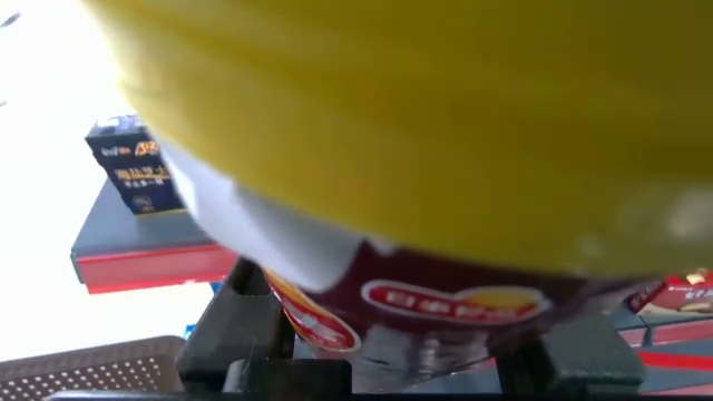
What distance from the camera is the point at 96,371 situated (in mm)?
338

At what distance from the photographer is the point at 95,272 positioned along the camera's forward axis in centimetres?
36.2

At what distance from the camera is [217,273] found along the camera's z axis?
380 mm

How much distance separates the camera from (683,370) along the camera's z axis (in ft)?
2.683

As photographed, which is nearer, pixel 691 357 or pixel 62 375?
pixel 62 375

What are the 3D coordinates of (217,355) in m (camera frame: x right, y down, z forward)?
(-0.027, 0.029, 0.071)

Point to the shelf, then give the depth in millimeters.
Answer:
[134, 262], 364 millimeters

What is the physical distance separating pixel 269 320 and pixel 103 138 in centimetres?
33.1

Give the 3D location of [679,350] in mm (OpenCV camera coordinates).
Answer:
(686, 305, 768)

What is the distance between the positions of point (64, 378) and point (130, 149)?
22.3 cm

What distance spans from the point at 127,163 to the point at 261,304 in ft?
1.091

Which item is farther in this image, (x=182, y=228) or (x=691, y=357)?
(x=691, y=357)

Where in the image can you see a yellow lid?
(423, 145)

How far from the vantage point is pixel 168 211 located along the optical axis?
390 millimetres

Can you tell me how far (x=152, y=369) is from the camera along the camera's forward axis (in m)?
0.342

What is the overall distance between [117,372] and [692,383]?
112.5cm

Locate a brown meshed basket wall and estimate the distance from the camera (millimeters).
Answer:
(84, 368), 336 millimeters

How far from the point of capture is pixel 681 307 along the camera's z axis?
2.242ft

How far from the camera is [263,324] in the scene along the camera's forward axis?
7.7cm
